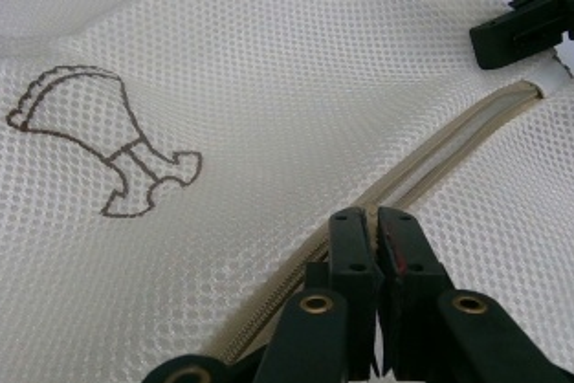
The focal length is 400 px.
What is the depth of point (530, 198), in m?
0.170
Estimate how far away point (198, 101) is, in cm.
20.6
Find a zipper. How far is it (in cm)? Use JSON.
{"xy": [442, 153], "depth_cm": 16.9}
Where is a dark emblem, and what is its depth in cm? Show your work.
Location: (74, 105)
Edge pixels: (40, 77), (155, 187)
Span in pixels = √((155 − 40)² + (187 − 77)²) = 159 px
Real span ≈ 7.2 cm
Depth = focal length × real span ÷ span in pixels = 400 × 7.2 ÷ 159 = 18.1 cm
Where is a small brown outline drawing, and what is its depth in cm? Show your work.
Location: (61, 74)
Edge pixels: (39, 76), (155, 188)
Span in pixels = √((155 − 39)² + (188 − 76)²) = 161 px
Real span ≈ 7.3 cm
Depth = focal length × real span ÷ span in pixels = 400 × 7.3 ÷ 161 = 18.1 cm
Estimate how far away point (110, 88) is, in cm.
18.8
